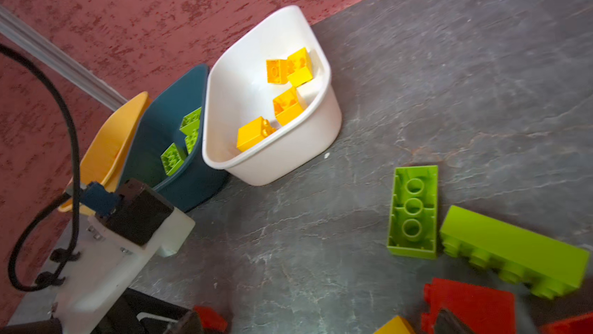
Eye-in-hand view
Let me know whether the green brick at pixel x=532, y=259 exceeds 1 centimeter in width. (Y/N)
Y

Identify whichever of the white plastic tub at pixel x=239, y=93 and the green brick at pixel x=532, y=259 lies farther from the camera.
the white plastic tub

